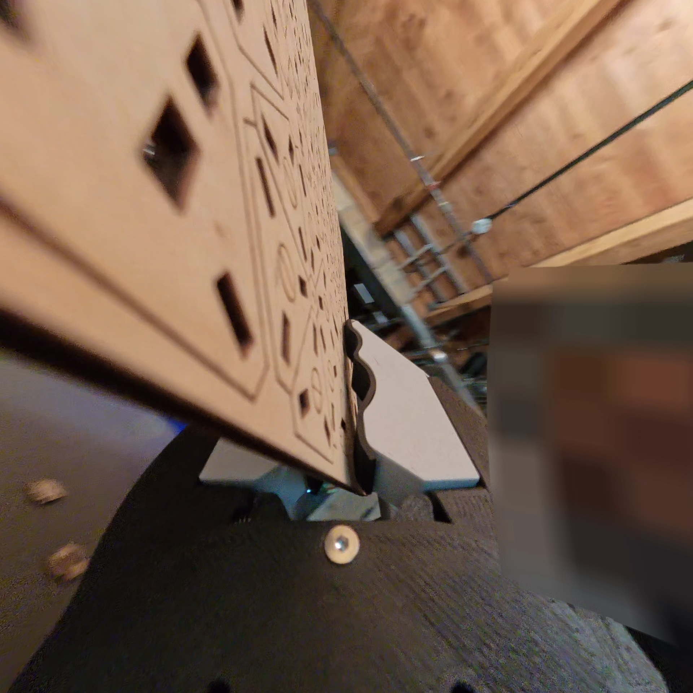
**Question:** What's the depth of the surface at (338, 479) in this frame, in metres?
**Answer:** 0.072

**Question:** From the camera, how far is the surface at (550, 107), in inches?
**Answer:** 77.0

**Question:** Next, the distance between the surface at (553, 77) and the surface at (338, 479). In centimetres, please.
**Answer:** 284.4

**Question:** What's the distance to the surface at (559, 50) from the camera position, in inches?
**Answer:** 62.8

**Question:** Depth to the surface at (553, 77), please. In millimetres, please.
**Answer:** 1868

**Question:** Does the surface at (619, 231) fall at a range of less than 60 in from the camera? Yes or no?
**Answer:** no

